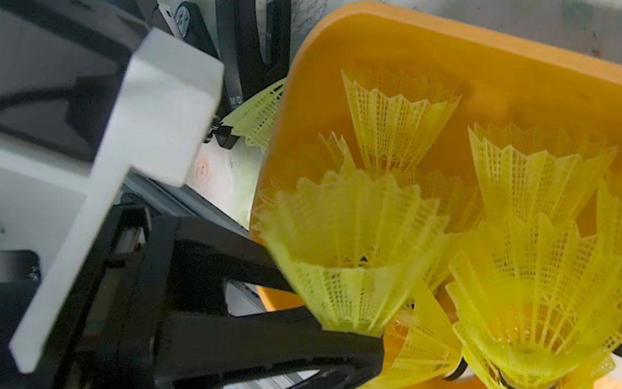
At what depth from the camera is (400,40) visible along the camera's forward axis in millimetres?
215

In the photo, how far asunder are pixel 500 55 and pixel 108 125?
13.7 cm

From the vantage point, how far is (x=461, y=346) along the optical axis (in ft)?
0.57

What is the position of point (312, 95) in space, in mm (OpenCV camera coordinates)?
(3, -51, 256)

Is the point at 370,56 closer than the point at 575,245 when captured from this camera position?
No

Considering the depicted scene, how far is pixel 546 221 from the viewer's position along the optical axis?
0.510 ft

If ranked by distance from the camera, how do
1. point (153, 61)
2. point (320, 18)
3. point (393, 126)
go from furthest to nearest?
point (320, 18)
point (393, 126)
point (153, 61)

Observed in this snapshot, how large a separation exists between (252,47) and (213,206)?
0.15 meters

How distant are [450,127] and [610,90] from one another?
10.6 cm

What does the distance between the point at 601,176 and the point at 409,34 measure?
0.343 feet

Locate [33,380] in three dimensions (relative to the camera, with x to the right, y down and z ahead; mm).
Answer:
(-70, 46, 134)

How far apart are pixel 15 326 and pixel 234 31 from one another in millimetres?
243

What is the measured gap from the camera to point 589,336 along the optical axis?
137 millimetres

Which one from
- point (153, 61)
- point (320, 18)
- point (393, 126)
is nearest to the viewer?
point (153, 61)

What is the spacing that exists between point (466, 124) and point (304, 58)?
93 mm

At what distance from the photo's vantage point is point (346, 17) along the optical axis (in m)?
0.23

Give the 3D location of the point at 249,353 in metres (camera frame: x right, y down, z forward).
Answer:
(-0.018, 0.047, 0.143)

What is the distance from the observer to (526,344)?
147mm

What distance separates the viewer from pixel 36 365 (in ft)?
0.45

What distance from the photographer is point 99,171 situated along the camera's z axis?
0.14 metres

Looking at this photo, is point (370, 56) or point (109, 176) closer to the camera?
point (109, 176)

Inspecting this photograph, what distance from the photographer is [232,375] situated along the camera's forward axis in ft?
0.48
